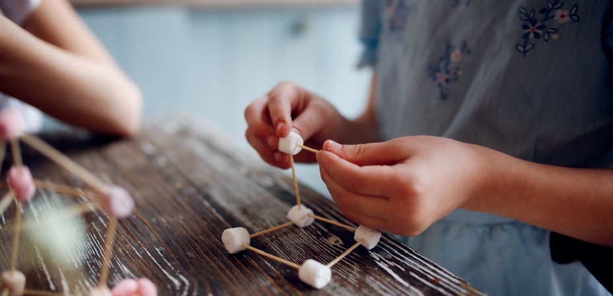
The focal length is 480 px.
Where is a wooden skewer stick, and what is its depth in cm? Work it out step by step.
Location: (65, 162)
Opposite edges: (23, 135), (108, 190)
Apparent span = √((108 − 23)² + (190 − 135)²) = 101 px
Real span ≈ 5.0 cm
Depth = focal length × real span ÷ apparent span = 480 × 5.0 ÷ 101 = 23.8 cm
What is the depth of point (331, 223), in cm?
19.2
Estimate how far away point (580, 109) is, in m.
0.192
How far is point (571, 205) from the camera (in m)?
0.179
